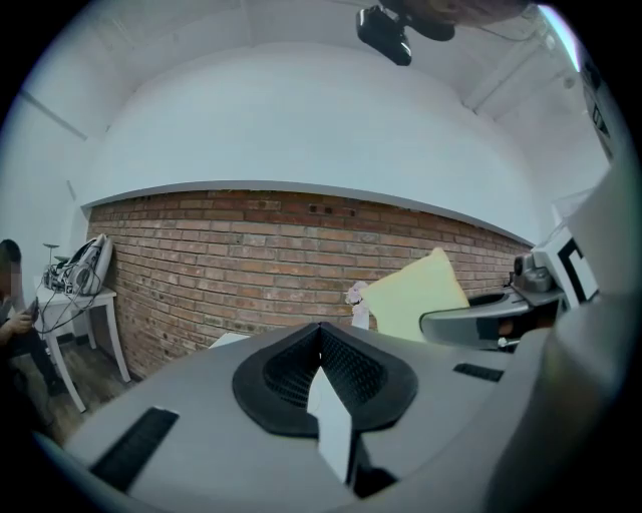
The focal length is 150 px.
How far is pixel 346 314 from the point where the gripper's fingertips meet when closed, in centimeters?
60.7

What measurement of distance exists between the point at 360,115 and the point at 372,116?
0.065m

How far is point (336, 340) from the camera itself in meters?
0.076

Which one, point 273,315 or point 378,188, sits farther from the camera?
point 273,315

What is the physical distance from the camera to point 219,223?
646mm

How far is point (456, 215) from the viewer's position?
0.648 m

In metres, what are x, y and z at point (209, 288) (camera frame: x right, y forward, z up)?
(-0.531, 0.618, -0.165)

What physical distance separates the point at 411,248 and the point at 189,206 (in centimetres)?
119.7

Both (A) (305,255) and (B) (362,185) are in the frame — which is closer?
(B) (362,185)

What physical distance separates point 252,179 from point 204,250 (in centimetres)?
41.9

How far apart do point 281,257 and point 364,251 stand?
0.384 m

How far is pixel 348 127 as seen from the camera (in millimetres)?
573

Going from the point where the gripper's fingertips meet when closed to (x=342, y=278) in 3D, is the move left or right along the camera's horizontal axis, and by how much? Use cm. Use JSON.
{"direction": "right", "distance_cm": 9.2}

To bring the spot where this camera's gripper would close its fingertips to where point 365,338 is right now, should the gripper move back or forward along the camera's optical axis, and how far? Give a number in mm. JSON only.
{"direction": "back", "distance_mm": 37}

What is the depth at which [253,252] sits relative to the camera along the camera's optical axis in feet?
2.136

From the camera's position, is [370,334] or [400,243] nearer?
[370,334]

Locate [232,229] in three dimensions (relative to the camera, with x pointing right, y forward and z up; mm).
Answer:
(-416, 650, 112)

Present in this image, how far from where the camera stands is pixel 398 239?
0.714 meters

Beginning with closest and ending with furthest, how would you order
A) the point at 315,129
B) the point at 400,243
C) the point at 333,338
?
the point at 333,338, the point at 315,129, the point at 400,243

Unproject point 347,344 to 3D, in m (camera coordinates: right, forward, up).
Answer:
(0.013, 0.068, -0.045)

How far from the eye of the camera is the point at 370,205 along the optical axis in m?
0.713

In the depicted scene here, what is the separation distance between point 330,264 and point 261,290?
0.333 m

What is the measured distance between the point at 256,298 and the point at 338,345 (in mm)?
653

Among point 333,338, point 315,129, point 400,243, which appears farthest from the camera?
point 400,243

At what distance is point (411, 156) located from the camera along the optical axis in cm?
58.7

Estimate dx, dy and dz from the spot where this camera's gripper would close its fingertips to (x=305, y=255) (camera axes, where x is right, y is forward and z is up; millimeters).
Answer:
(-75, 560, 43)

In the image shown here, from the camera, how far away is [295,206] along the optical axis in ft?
2.236
